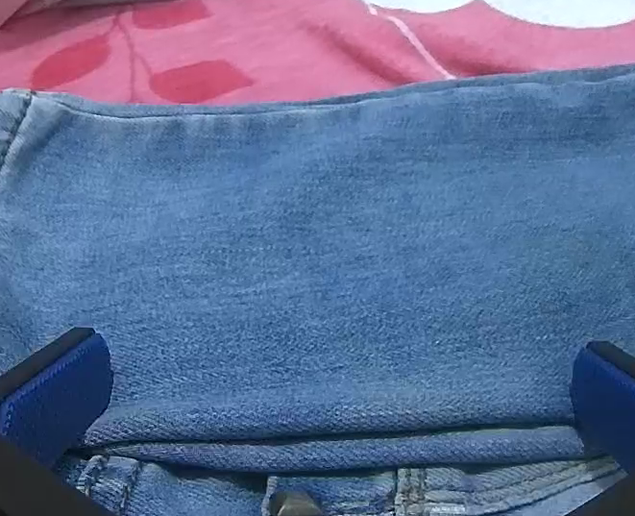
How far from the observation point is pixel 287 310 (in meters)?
0.172

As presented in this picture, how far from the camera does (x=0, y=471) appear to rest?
2.97 inches

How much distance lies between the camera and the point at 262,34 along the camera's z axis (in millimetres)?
363

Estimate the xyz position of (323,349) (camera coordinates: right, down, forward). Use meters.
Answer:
(0.001, 0.021, 0.163)

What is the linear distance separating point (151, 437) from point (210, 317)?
1.41 inches

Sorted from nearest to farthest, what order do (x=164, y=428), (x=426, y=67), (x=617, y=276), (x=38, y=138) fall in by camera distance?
(x=164, y=428) < (x=617, y=276) < (x=38, y=138) < (x=426, y=67)

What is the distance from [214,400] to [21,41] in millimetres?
314

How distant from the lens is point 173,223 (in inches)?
7.70

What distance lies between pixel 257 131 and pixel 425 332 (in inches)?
3.63

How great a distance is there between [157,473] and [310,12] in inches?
11.42

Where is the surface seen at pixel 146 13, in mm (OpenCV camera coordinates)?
(-101, -141, 397)

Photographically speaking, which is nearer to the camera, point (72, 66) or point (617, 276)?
point (617, 276)

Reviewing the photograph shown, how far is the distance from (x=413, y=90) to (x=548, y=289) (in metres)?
0.091

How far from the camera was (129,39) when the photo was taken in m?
0.371

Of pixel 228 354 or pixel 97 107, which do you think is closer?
pixel 228 354

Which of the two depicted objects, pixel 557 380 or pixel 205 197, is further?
pixel 205 197

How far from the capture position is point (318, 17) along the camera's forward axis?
1.188 ft

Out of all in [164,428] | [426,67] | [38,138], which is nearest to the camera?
[164,428]

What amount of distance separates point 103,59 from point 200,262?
8.57 inches

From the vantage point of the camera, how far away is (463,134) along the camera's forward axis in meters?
0.218

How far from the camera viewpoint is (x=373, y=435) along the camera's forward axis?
0.487ft

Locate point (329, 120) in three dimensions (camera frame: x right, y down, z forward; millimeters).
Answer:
(4, -43, 224)

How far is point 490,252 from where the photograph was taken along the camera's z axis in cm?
18.3
